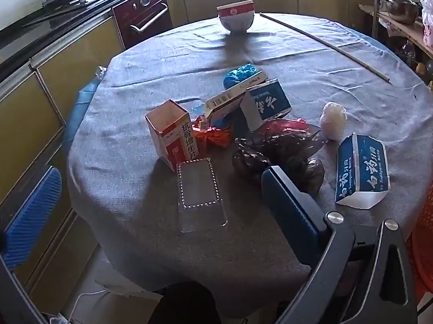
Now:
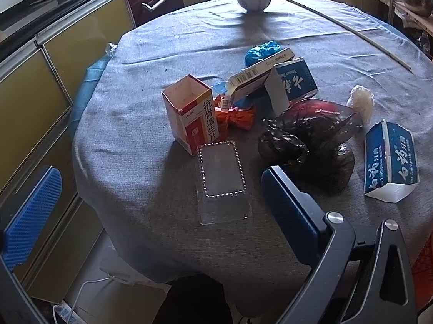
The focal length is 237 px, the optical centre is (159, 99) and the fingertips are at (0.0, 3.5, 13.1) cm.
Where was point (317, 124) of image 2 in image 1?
[284, 141]
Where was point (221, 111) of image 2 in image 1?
[200, 131]
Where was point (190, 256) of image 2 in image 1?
[172, 260]
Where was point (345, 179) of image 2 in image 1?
[315, 189]
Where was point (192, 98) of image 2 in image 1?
[172, 121]
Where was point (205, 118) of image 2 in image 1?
[184, 138]
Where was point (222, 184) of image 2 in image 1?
[198, 196]
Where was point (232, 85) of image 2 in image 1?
[209, 108]
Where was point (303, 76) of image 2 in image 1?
[276, 96]
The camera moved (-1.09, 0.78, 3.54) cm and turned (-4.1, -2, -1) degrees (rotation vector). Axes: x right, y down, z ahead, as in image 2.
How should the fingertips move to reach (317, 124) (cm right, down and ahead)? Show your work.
Match in image 1: (284, 141)
Lens distortion: too large to triangulate
Estimated depth: about 19.1 cm
Right of the camera: about 15.3 cm
Down from the camera: about 2.3 cm
From the fingertips = (right, down, depth) - fingertips = (15.3, 2.3, 19.1) - (0.0, 3.5, 13.1) = (15.3, -1.2, 6.0) cm
If I closed now, would that point be between the fingertips? no
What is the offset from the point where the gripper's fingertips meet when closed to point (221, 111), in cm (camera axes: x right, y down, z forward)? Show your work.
Match in image 1: (200, 131)
Lens distortion: too large to triangulate
Estimated depth: about 30.4 cm
Right of the camera: about 8.1 cm
Down from the camera: about 1.5 cm
From the fingertips = (right, down, depth) - fingertips = (8.1, 1.5, 30.4) - (0.0, 3.5, 13.1) = (8.1, -2.0, 17.3) cm
If I closed now, would that point be between the fingertips? no
